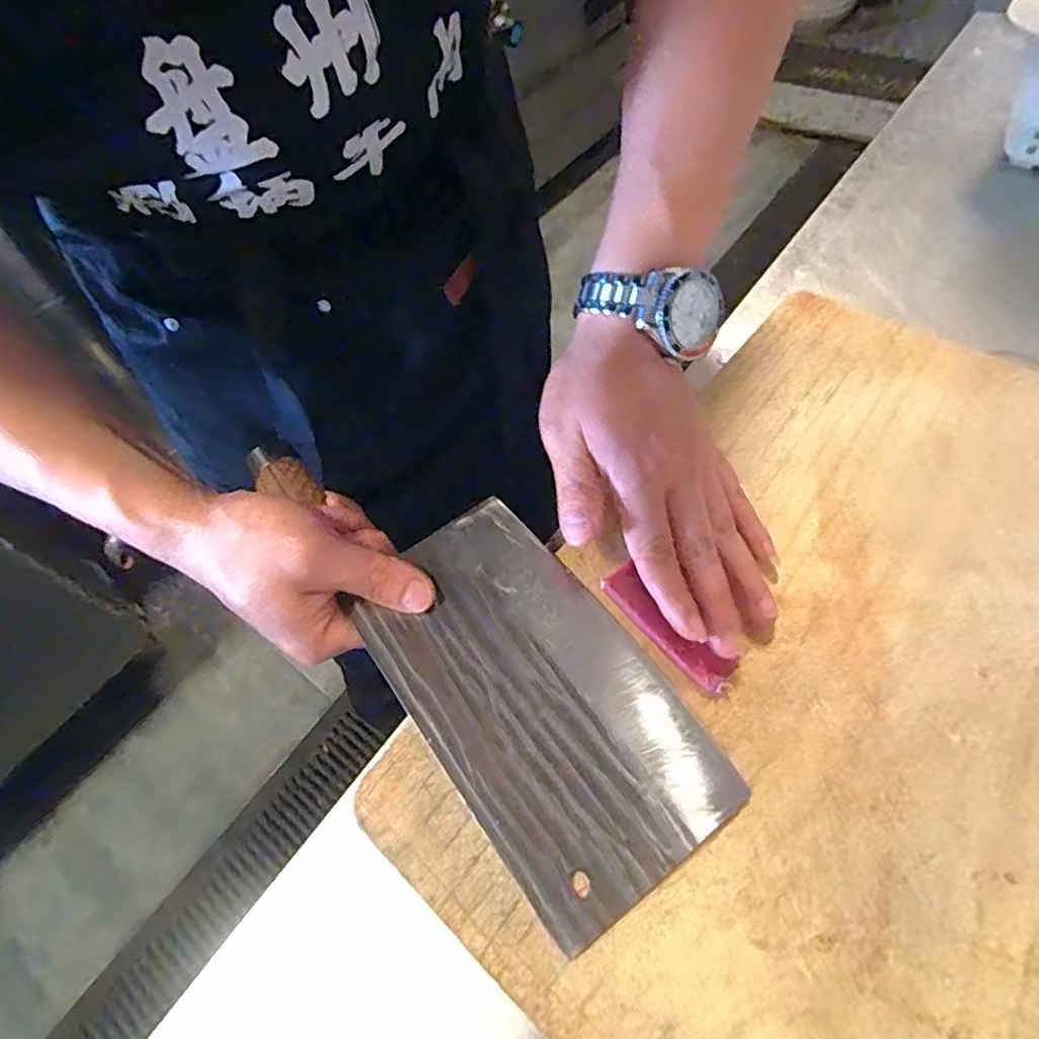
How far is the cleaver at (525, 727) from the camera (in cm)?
28.4
